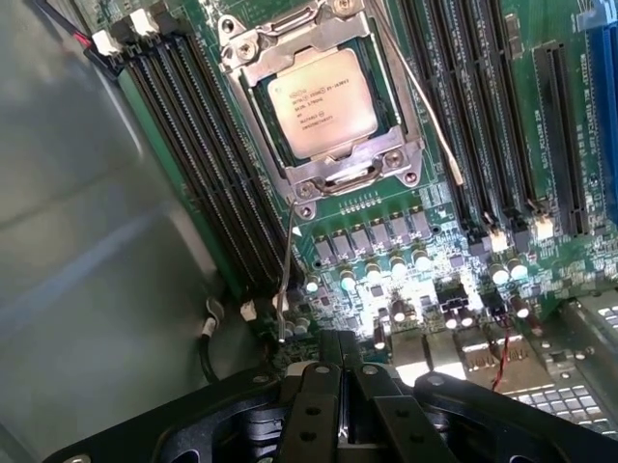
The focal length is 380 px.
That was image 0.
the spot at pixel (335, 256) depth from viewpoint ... 8.4 inches.
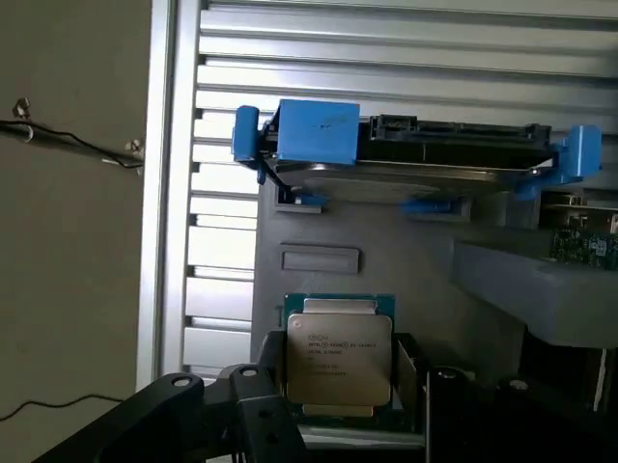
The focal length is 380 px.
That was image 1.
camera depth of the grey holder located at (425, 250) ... 10.7 inches.
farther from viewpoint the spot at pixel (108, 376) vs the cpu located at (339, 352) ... The spot at pixel (108, 376).
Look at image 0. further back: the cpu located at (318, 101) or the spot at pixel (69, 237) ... The cpu located at (318, 101).
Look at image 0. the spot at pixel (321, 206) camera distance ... 8.0 inches.
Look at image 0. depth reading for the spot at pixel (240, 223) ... 8.3 inches.
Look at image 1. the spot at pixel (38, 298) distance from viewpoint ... 45.5 inches.
